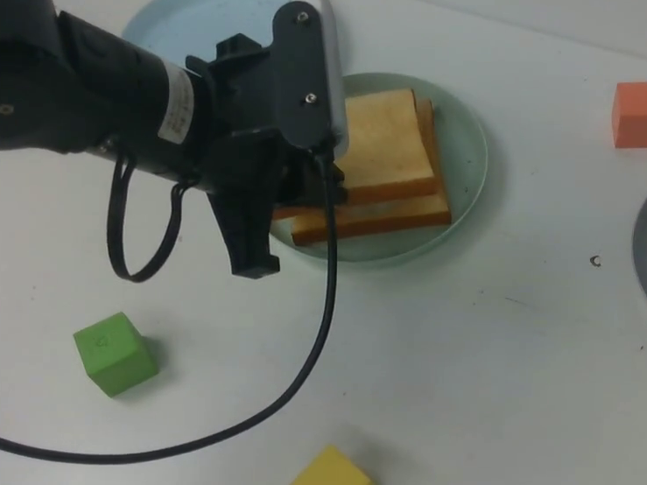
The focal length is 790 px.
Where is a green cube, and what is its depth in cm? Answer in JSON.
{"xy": [119, 363], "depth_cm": 50.9}
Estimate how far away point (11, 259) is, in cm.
59.8
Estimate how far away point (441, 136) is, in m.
0.63
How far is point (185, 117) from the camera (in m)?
0.40
